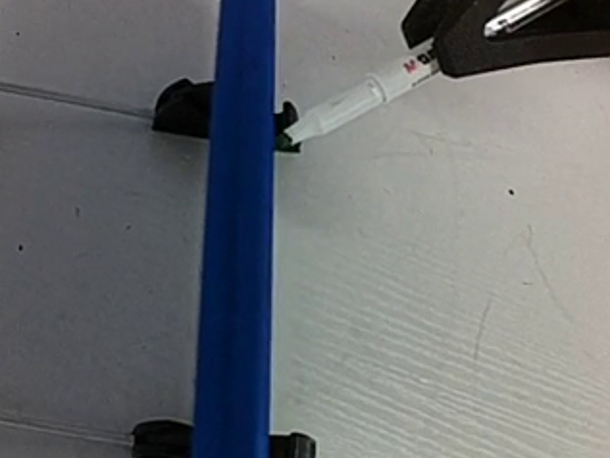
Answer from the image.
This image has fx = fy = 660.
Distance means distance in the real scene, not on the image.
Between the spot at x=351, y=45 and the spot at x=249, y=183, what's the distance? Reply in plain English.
My estimate is 35.0 centimeters.

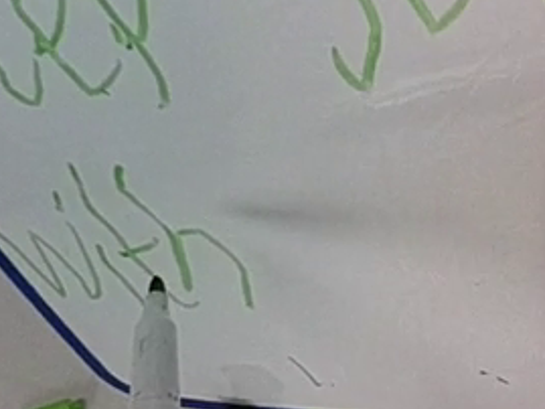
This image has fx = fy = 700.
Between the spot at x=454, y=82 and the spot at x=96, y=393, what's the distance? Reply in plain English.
My estimate is 22.8 centimeters.

